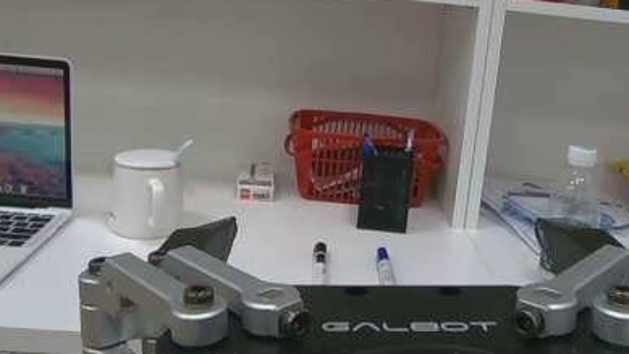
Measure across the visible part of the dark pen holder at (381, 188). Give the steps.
Actual size ≈ 7.1 cm
Opposite edges: (361, 186), (411, 191)
Size in the image = √((411 - 361)² + (191 - 186)²) = 50 px
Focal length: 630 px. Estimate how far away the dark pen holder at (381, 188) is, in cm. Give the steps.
Distance = focal length × actual size / size in the image = 630 × 7.1 / 50 = 89.5 cm
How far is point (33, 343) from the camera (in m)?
0.57
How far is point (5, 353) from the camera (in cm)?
57.5
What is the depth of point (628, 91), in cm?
117.7
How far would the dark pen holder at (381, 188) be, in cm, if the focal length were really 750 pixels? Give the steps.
Distance = focal length × actual size / size in the image = 750 × 7.1 / 50 = 106.5 cm
